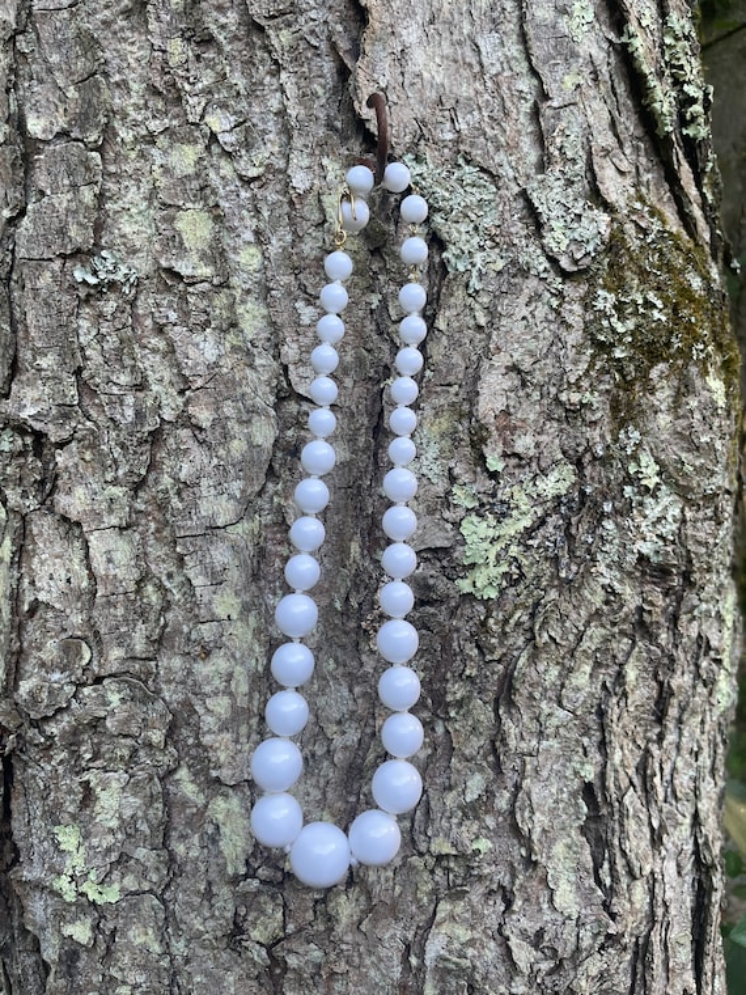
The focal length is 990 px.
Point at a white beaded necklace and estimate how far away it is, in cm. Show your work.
Position in the image: (304, 571)
Edge pixels: (325, 885), (393, 162)
Size in the image = sqrt((393 - 325)^2 + (885 - 162)^2) = 726 px
Actual size ≈ 22.3 cm
Distance from the camera = focal length * actual size / size in the image = 990 * 22.3 / 726 = 30.4 cm
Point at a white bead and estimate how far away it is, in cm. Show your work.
Position in the image: (319, 855)
Edge pixels: (316, 886), (323, 822)
Size in the image = sqrt((323 - 316)^2 + (886 - 822)^2) = 64 px
Actual size ≈ 1.9 cm
Distance from the camera = focal length * actual size / size in the image = 990 * 1.9 / 64 = 29.4 cm
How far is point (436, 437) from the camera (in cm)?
32.3
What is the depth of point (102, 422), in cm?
30.8
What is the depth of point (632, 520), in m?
0.32
